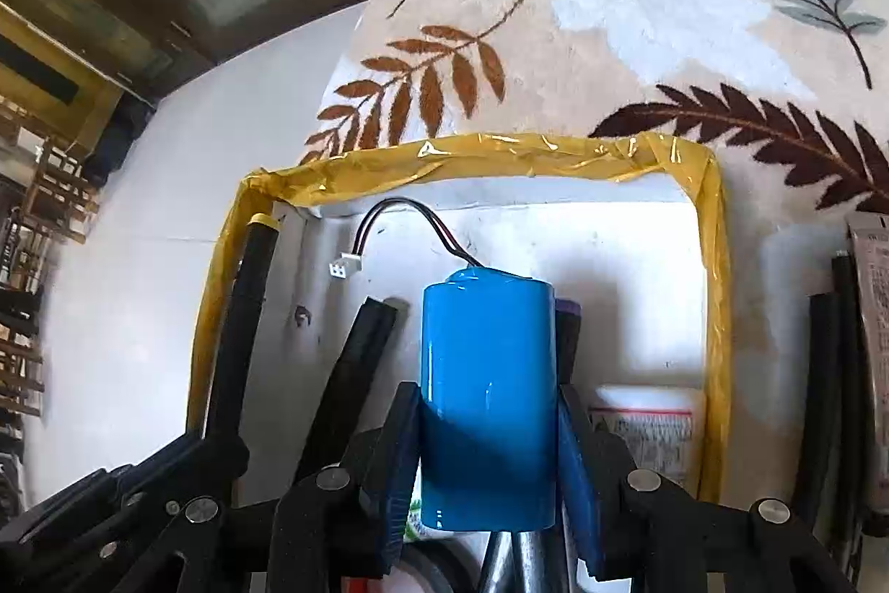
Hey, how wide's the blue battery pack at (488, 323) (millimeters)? 33 millimeters.
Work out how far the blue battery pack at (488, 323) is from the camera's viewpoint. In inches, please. 4.4 inches.
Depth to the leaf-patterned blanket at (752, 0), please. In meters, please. 0.151 meters.
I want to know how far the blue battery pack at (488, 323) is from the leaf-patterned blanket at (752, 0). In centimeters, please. 19.8 centimeters.
